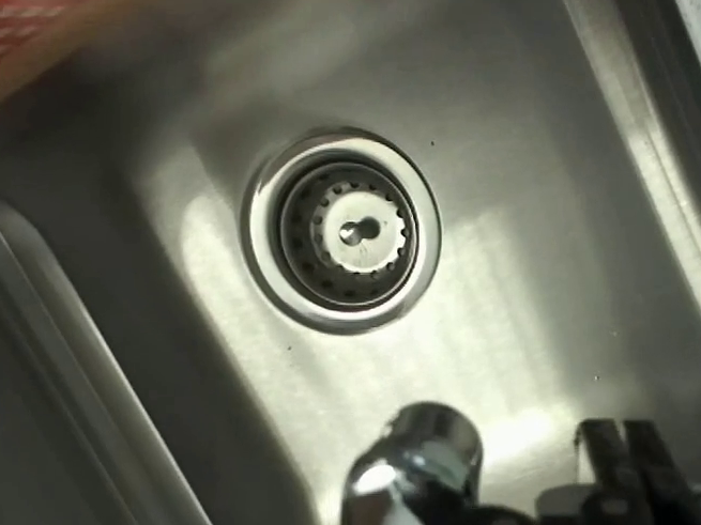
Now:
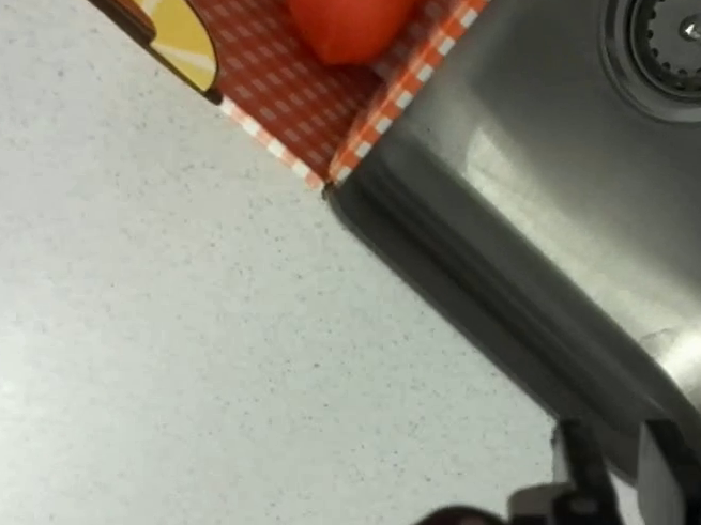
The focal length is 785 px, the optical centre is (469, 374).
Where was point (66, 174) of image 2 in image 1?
out of view
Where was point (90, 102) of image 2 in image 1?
out of view
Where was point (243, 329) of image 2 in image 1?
out of view
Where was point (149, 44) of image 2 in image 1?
out of view
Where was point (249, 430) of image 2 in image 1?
out of view
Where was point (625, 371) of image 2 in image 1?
out of view
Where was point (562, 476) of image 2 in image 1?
on the gripper
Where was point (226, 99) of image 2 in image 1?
out of view
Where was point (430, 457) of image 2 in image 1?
out of view
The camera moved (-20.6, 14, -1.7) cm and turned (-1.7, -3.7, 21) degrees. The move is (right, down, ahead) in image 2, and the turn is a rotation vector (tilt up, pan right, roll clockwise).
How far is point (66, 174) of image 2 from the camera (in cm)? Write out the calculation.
In image 1: out of view, so can't triangulate
Estimated depth ≈ 38.4 cm
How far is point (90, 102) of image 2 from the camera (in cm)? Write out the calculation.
In image 1: out of view, so can't triangulate
Estimated depth ≈ 37.0 cm
